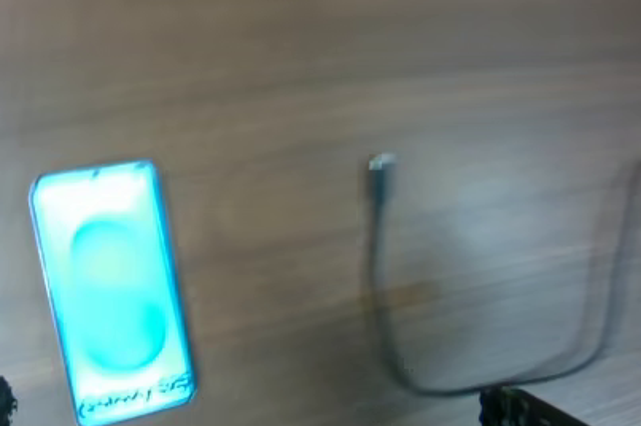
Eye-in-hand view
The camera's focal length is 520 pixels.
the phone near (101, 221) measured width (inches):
3
